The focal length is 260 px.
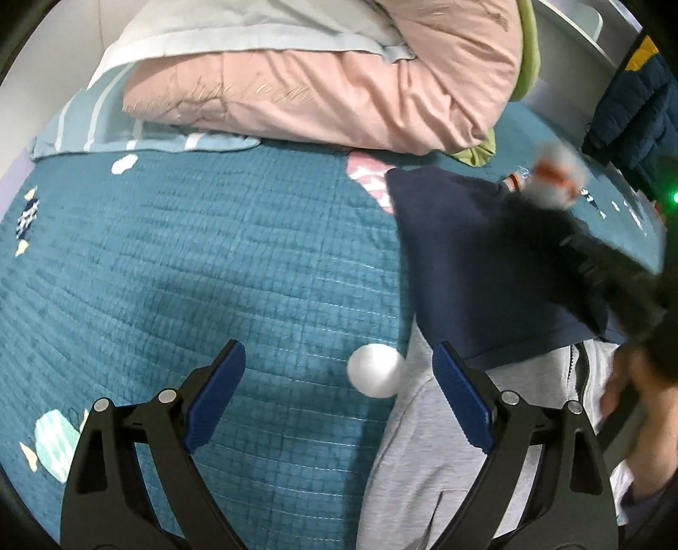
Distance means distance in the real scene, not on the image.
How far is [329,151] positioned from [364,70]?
10.5 centimetres

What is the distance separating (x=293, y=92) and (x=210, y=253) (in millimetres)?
174

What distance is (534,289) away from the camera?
192mm

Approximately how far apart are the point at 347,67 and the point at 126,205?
0.909ft

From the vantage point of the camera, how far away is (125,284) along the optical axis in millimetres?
177

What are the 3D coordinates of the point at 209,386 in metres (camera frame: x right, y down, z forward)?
(-0.046, 0.040, 0.077)

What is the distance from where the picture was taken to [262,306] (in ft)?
0.64

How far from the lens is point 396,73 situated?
19.3cm

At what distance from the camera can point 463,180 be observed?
269 mm

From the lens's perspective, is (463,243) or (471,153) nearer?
(463,243)

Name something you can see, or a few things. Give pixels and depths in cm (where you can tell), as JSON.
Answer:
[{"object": "dark blue padded coat", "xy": [635, 110]}, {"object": "pink duvet", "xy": [346, 85], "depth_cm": 20.2}, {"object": "teal quilt", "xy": [190, 254], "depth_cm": 20.4}, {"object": "pale pillow", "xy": [237, 29]}]

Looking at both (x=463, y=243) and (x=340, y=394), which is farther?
(x=463, y=243)

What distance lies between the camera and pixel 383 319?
20.2cm

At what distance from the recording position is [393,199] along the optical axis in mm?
250

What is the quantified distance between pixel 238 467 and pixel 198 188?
0.853 ft

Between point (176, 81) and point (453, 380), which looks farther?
point (176, 81)

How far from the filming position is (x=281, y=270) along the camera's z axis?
0.21m

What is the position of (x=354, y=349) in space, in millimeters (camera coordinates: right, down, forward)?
(11, 58, 189)
